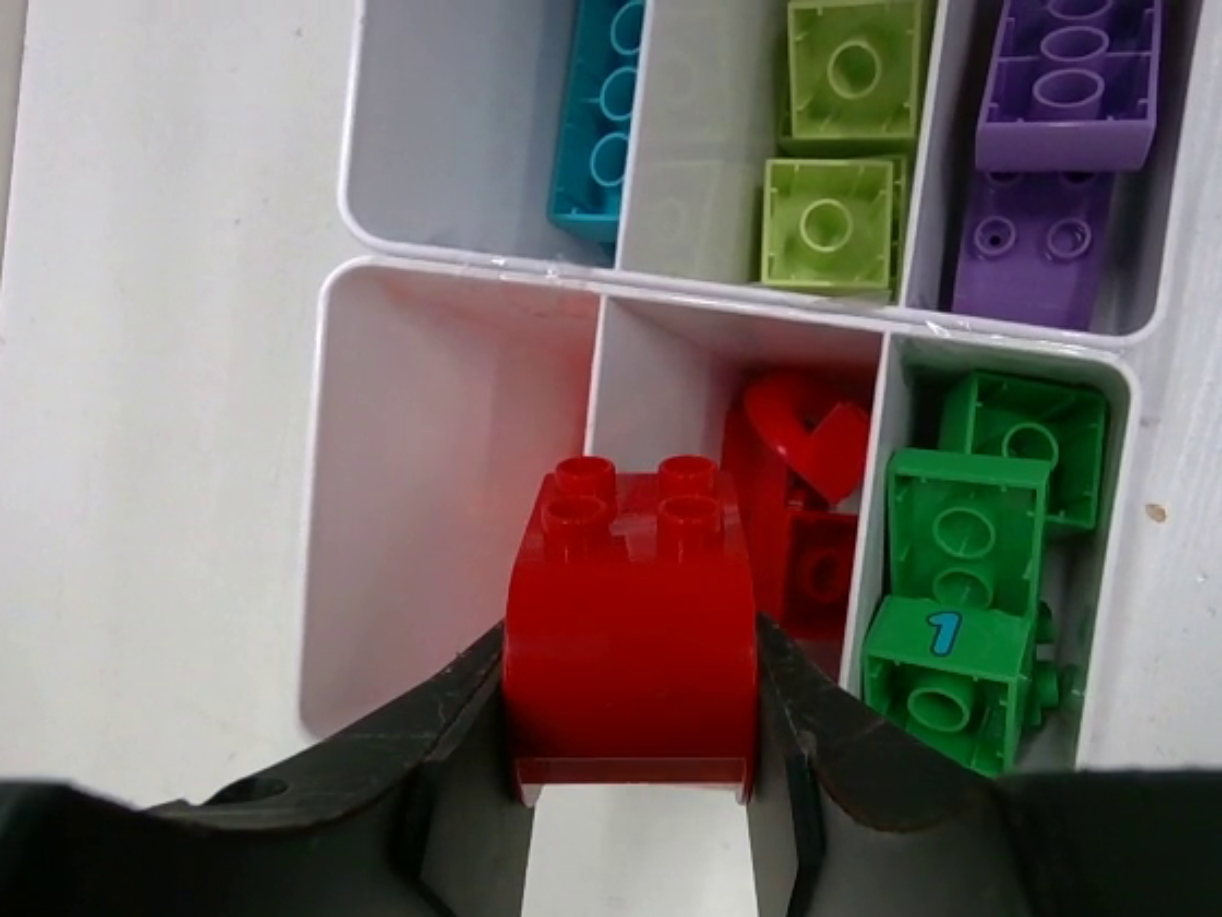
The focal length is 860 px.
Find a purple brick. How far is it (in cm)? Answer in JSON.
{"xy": [1074, 66], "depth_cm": 17.4}
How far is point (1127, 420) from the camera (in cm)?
17.0
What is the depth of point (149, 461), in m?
0.363
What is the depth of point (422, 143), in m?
0.171
